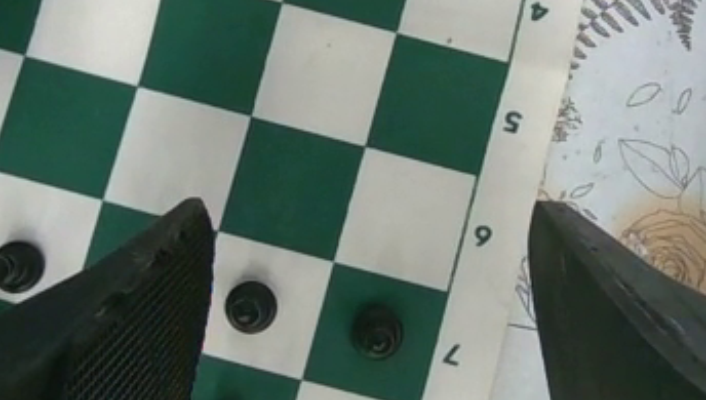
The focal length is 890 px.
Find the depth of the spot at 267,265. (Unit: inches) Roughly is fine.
11

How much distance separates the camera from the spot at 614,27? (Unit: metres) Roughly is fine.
0.28

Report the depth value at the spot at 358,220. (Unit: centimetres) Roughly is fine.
28

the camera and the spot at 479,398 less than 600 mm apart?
yes

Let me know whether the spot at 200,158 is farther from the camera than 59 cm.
no

